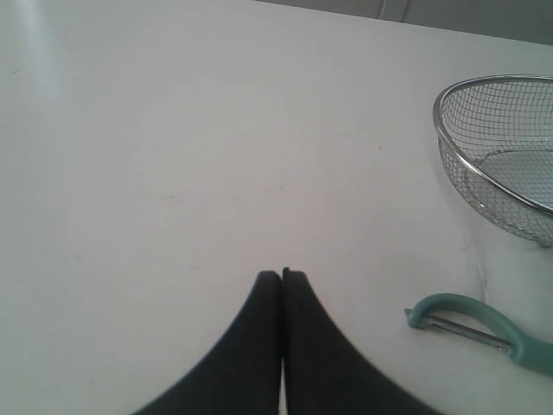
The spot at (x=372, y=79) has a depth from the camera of 0.531 meters.
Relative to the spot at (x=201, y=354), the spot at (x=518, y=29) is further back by 0.477 meters.
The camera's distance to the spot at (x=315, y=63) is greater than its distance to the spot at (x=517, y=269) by 0.225 meters.
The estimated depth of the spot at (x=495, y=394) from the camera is 0.241 meters.
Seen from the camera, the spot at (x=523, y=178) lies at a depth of 0.412 meters.
